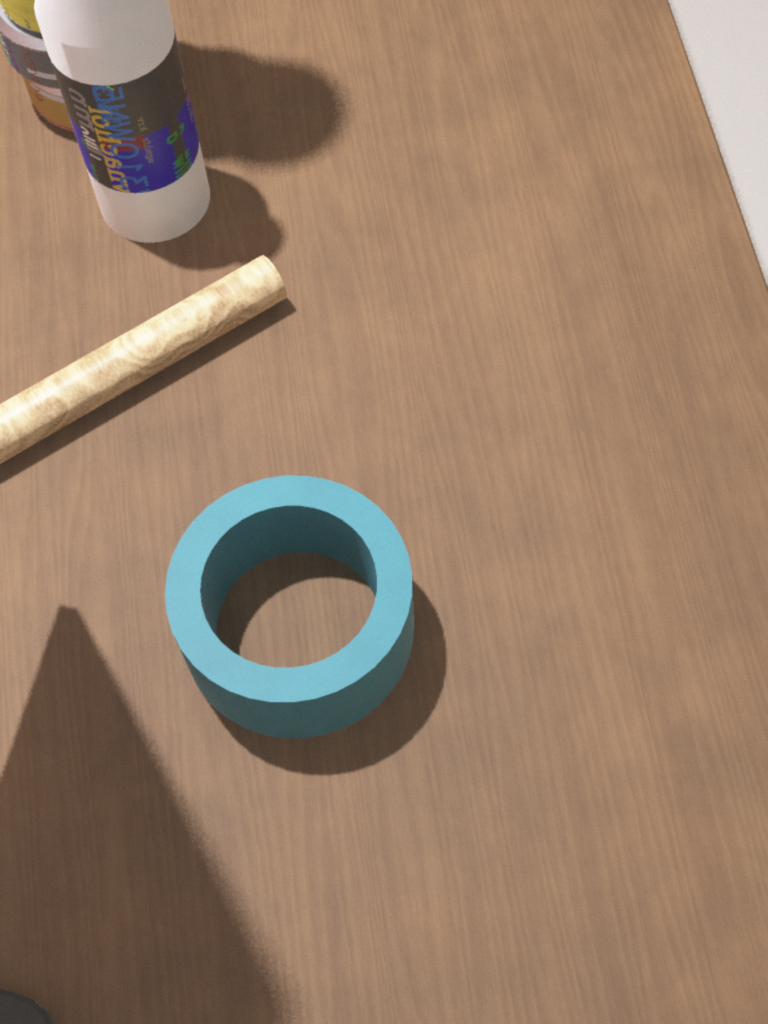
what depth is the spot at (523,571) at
~25.3in
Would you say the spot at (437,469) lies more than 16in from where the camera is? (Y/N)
Y
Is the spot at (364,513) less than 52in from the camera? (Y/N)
Y
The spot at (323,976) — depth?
~22.2in
